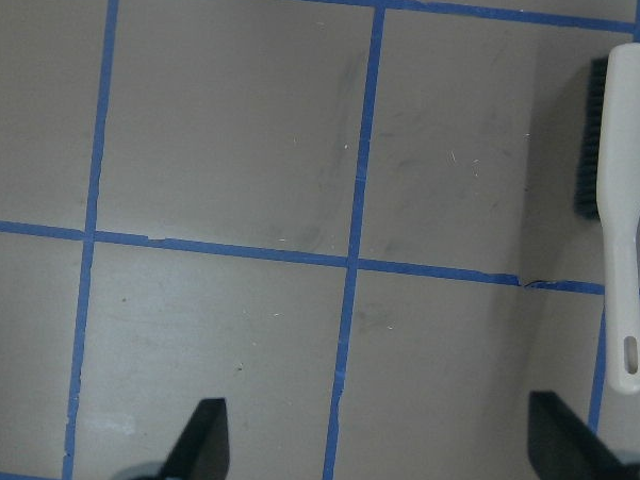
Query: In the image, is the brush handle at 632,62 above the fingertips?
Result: yes
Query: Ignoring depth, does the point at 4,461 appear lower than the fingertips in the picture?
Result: yes
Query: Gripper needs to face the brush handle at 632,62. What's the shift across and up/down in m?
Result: right 0.222 / up 0.166
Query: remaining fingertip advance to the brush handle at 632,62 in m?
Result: 0.255
